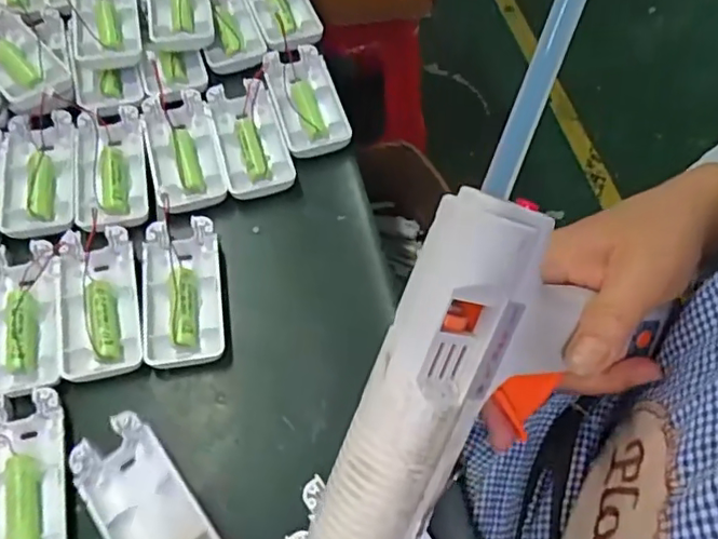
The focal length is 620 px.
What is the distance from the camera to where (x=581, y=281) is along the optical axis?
0.955ft

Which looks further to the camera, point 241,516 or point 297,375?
point 297,375

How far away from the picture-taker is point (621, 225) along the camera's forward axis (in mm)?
297

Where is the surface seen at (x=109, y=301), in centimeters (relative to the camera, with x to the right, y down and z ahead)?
(-14.8, 1.9, 37.1)

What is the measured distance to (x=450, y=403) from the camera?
250mm

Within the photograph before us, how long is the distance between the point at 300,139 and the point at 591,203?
1075 mm

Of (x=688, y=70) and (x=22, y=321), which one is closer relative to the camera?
(x=22, y=321)

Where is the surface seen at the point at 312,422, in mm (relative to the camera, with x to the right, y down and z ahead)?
(-26, 87, 352)

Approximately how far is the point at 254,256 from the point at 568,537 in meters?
0.239

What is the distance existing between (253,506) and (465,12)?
142.2cm

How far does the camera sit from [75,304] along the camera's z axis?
0.369 meters

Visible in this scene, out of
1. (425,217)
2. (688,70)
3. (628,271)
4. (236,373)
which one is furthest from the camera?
(688,70)

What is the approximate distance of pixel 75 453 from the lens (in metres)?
0.328

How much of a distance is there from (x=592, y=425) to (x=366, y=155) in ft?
2.490

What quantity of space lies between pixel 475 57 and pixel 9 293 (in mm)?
1476

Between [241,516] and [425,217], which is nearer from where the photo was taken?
[241,516]

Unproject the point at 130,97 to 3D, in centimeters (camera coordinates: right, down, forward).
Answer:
(-16.5, -12.4, 45.2)

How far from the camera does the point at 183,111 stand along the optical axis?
44.2cm

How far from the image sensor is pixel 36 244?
1.259ft

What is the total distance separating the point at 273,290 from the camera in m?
0.383

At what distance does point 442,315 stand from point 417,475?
0.069 meters

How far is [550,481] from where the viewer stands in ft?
1.153

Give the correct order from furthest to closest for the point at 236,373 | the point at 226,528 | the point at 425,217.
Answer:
the point at 425,217 > the point at 236,373 > the point at 226,528
